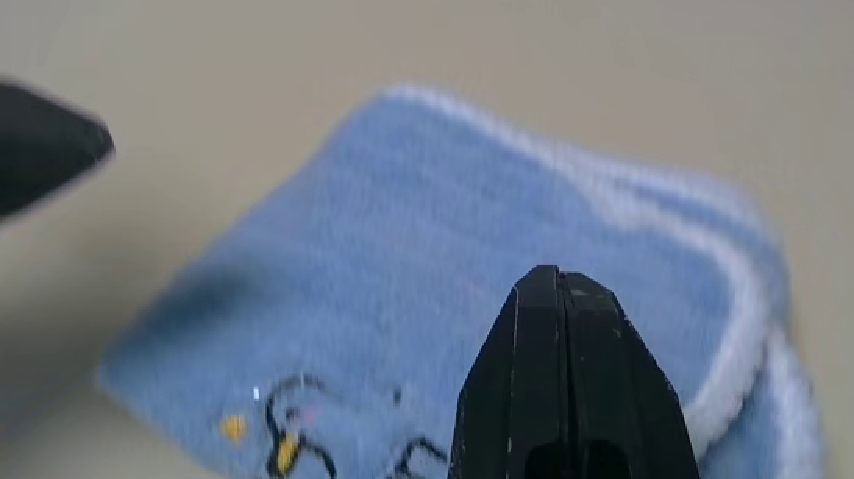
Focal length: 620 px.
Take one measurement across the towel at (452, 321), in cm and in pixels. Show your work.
True size ≈ 18.3 cm
Edge pixels: (101, 386), (783, 260)
Size in pixels = √((783 − 101)² + (386 − 260)²) = 694 px
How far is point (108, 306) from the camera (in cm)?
19.7
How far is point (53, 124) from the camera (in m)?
0.114
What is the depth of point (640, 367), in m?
0.091
